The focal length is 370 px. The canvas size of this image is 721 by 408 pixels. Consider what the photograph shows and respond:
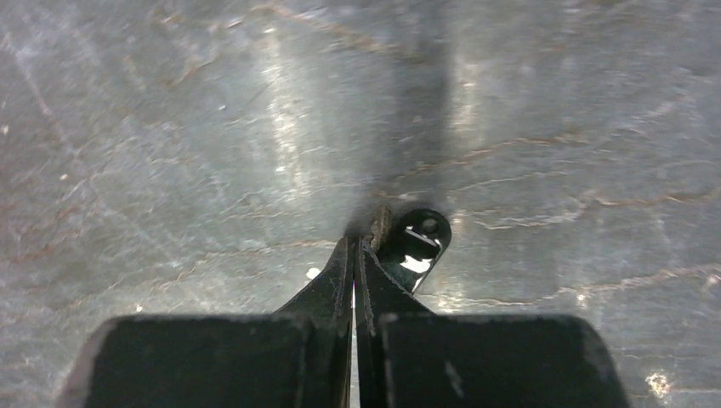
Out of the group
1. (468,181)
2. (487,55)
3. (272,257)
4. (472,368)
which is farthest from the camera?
(272,257)

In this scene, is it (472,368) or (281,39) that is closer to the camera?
(472,368)

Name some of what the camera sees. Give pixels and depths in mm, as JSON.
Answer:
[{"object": "small key", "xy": [416, 241], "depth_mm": 143}]

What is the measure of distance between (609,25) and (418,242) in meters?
0.092

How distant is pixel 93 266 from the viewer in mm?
175

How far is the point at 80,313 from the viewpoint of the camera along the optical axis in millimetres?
192

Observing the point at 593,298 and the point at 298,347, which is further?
the point at 593,298

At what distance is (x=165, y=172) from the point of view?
146 mm

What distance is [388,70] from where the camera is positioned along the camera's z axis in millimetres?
118

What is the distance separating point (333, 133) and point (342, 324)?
0.249ft

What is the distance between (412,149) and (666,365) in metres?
0.155

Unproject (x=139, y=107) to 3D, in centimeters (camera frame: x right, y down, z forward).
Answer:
(-8.1, -3.6, 13.4)

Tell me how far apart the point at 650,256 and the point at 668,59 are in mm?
73

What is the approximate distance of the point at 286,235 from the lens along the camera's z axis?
15.3cm

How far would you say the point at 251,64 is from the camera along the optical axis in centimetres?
12.2

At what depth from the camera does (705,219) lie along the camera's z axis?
13.0 cm

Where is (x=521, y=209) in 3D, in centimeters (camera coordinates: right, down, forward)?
(6.1, 0.2, 13.6)

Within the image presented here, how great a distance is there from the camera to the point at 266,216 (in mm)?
150
